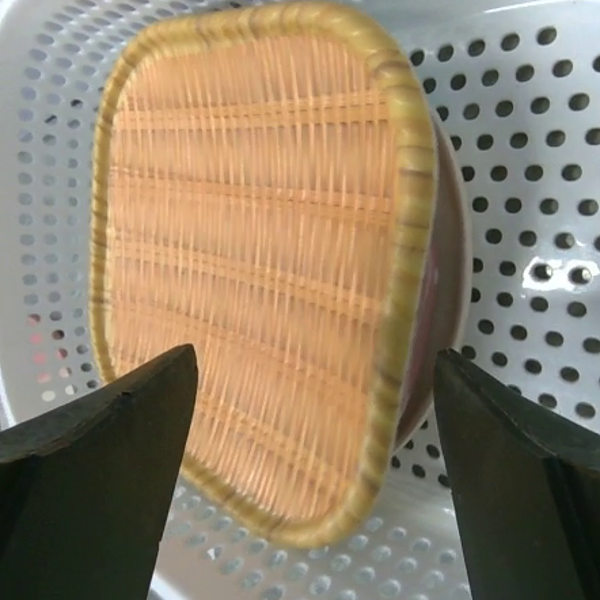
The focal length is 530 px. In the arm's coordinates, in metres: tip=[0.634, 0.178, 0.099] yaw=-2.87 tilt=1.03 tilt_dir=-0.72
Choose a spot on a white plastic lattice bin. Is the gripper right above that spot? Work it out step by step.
White plastic lattice bin: pixel (589, 92)
Spot straight below the gripper: (371, 347)
Offset right in the image ≈ 0.050 m
Offset up in the image ≈ 0.078 m
Image right, in the arm's axes = (cos(yaw), sin(yaw)) = (cos(-2.87), sin(-2.87)) = (-0.963, -0.268)
Image up, in the arm's axes = (-sin(yaw), cos(yaw)) = (0.268, -0.963)
Move = offset right × image right + offset up × image up = 0.050 × (-0.963, -0.268) + 0.078 × (0.268, -0.963) = (-0.027, -0.089) m
New position = tip + move = (0.634, 0.178) + (-0.027, -0.089) = (0.607, 0.089) m
Length of the move = √((-0.027)² + (-0.089)²) = 0.093 m
Lined up (within 0.02 m)? 0.093 ≥ 0.02, so no
